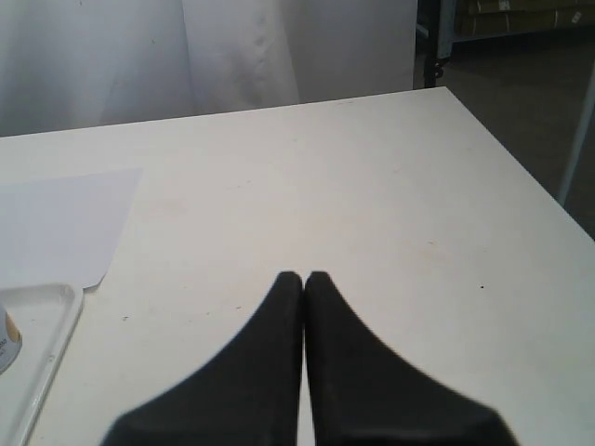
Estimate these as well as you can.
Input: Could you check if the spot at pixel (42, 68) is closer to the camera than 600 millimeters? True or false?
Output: false
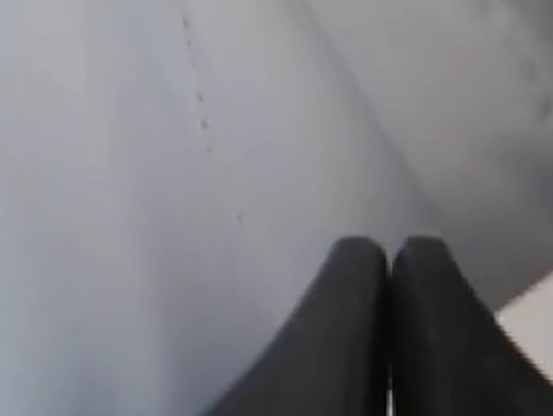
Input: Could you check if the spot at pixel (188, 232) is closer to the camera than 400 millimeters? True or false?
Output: false
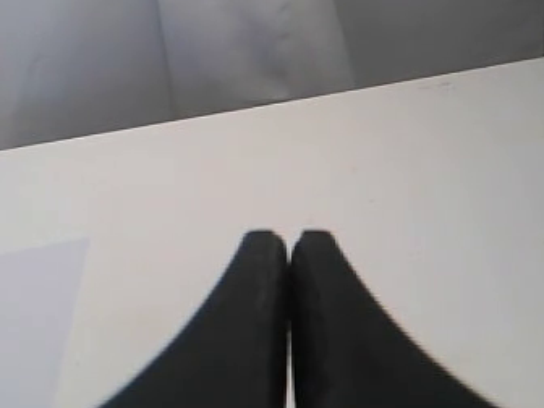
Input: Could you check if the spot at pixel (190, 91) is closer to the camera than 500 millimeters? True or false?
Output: false
